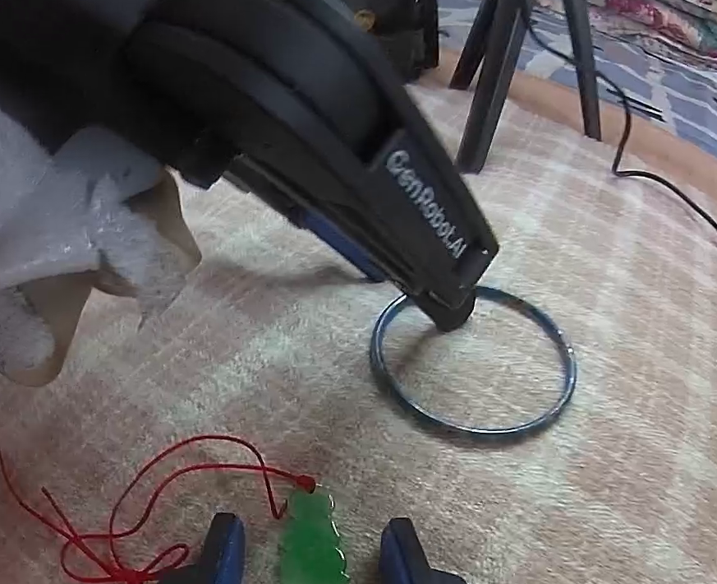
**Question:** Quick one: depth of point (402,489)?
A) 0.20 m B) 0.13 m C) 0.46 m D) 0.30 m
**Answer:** B

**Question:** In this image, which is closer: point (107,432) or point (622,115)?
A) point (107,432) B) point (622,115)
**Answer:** A

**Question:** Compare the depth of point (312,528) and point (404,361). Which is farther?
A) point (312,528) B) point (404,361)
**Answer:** B

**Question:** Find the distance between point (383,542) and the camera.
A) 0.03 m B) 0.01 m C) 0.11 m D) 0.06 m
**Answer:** C

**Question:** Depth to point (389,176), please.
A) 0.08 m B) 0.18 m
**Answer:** A

